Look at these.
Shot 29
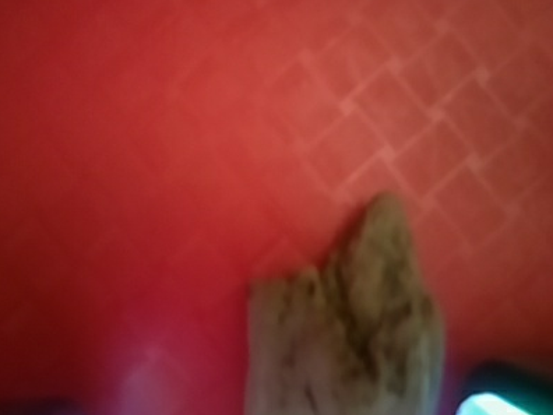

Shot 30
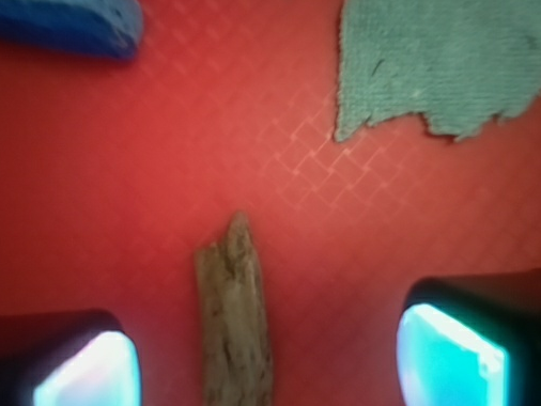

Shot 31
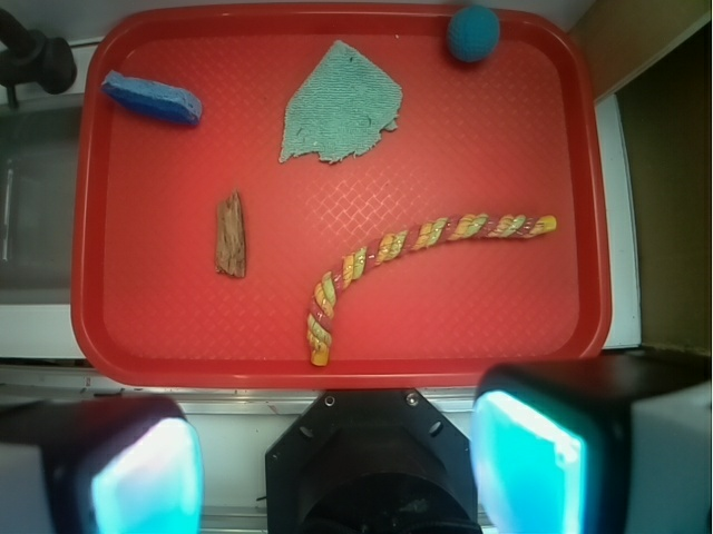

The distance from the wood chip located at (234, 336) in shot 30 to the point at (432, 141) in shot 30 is 4 in.
